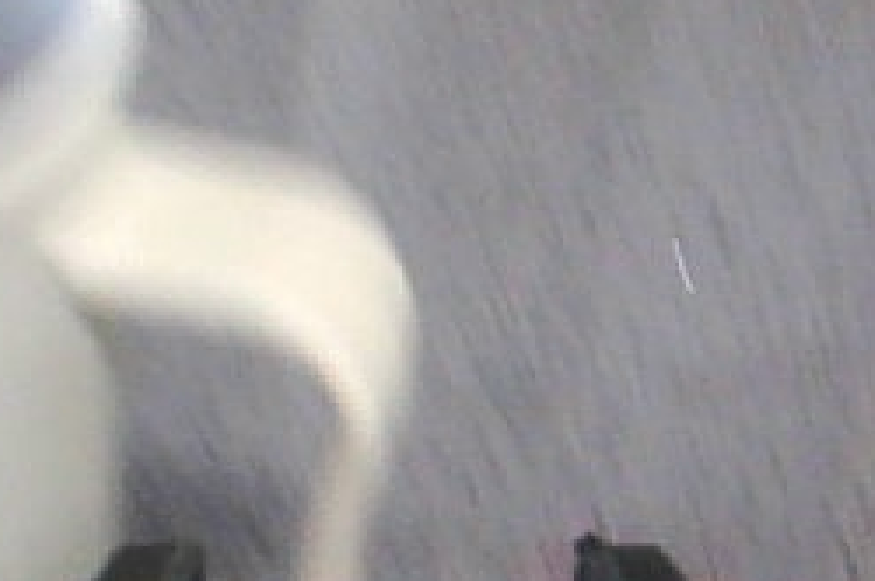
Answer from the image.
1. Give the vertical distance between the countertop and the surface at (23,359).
roughly 7.5 centimetres
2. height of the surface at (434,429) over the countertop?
roughly 0.0 centimetres
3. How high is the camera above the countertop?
roughly 16.7 centimetres
